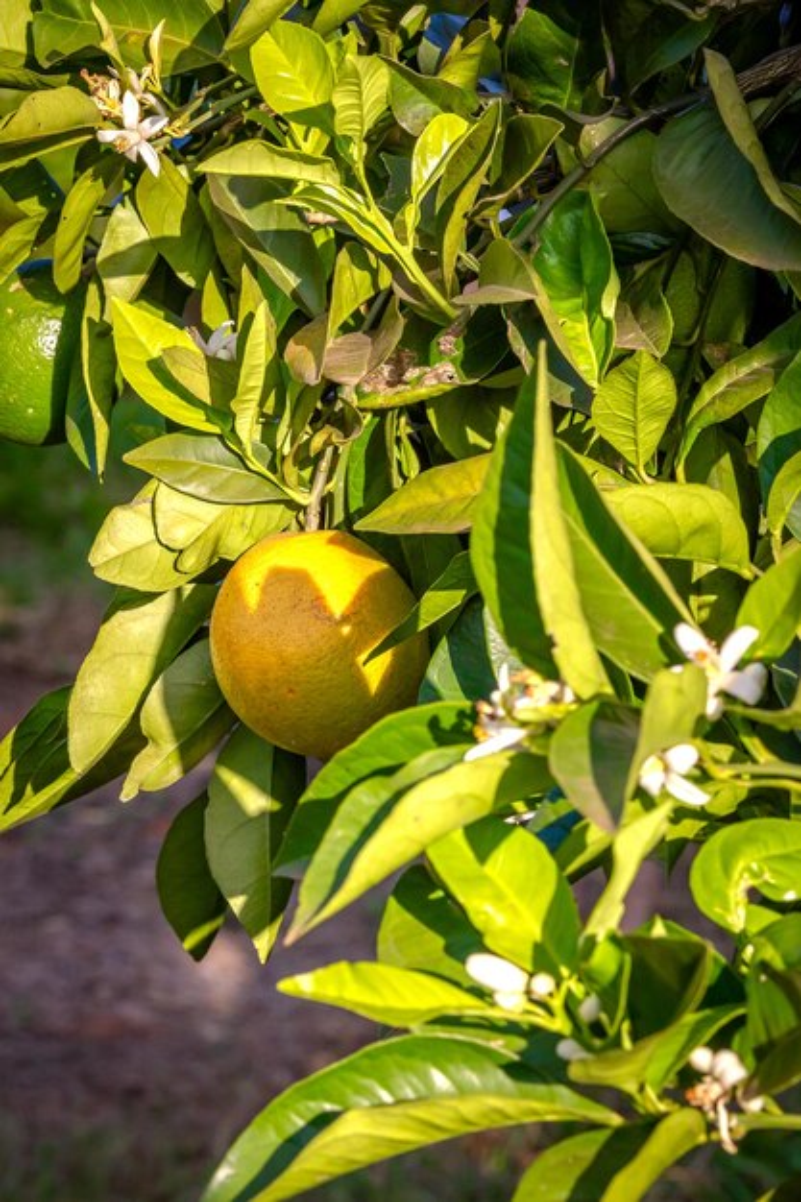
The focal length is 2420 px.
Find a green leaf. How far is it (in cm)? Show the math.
Position in the image: (558, 559)
Endpoints: (542, 352), (581, 694)
Span in pixels = √((581 - 542)² + (694 - 352)²) = 344 px
Actual span ≈ 9.4 cm
Distance from the camera = focal length · actual span / span in pixels = 2420 · 9.4 / 344 = 66.1 cm
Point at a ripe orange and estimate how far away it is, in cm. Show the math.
Position in the image: (314, 640)
Endpoints: (296, 534), (331, 755)
Span in pixels = √((331 - 296)² + (755 - 534)²) = 224 px
Actual span ≈ 7.7 cm
Distance from the camera = focal length · actual span / span in pixels = 2420 · 7.7 / 224 = 83.2 cm
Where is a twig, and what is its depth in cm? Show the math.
Position in the image: (319, 490)
Endpoints: (310, 528), (331, 444)
Span in pixels = √((331 - 310)² + (528 - 444)²) = 87 px
Actual span ≈ 3.1 cm
Distance from the camera = focal length · actual span / span in pixels = 2420 · 3.1 / 87 = 86.2 cm
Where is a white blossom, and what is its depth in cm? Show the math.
Position in the image: (721, 1089)
Endpoints: (711, 1049), (734, 1153)
Span in pixels = √((734 - 711)² + (1153 - 1049)²) = 107 px
Actual span ≈ 3.0 cm
Distance from the camera = focal length · actual span / span in pixels = 2420 · 3.0 / 107 = 67.9 cm
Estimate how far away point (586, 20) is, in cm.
89.5
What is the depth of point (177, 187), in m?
0.891
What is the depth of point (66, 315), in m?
0.982
